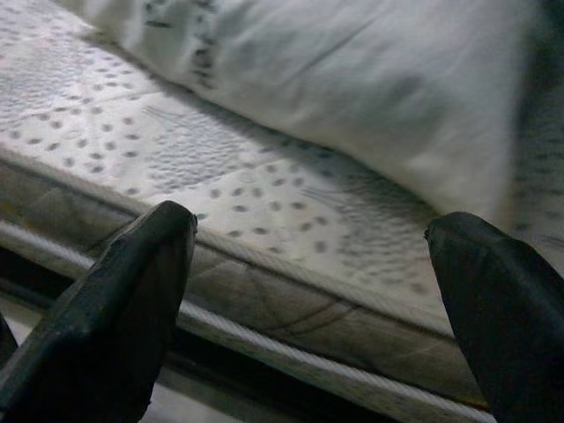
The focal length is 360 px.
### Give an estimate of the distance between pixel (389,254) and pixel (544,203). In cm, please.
11.9 centimeters

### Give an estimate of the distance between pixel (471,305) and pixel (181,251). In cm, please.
6.8 centimeters

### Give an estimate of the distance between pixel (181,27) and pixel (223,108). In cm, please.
7.6 centimeters

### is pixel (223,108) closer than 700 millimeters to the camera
Yes

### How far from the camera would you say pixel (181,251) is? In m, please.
0.087 meters

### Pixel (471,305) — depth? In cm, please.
8.1 centimeters

